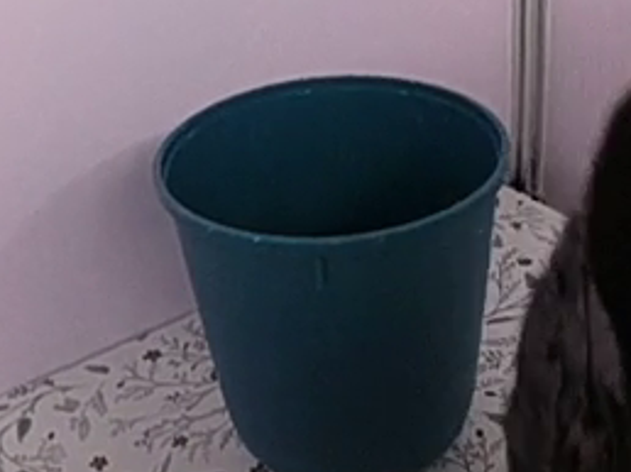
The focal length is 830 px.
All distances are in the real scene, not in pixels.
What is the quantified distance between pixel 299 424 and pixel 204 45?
1.190 ft

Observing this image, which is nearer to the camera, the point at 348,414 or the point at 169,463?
the point at 348,414

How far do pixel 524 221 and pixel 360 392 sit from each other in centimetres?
48.4

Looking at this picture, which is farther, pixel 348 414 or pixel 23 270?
pixel 23 270

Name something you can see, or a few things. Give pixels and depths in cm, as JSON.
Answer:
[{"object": "trash bin", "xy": [333, 260], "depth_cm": 47.8}]

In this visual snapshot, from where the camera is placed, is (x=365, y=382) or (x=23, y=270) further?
(x=23, y=270)

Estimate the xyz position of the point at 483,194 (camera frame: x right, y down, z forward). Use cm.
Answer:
(10.4, -2.5, 50.9)

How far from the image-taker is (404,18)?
86.9 centimetres

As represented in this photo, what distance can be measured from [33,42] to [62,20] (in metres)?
0.031

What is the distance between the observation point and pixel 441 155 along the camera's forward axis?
64.5 centimetres

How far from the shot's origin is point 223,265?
509 millimetres

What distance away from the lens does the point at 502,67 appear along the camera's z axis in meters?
0.994

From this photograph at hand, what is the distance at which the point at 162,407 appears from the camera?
75.3cm

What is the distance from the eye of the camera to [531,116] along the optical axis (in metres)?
1.025

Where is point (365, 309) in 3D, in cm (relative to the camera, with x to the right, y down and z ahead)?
(3.0, 4.5, 50.6)

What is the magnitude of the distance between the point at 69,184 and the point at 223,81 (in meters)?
0.175

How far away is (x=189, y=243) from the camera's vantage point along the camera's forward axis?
1.717 feet

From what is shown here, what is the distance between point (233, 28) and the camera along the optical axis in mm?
757
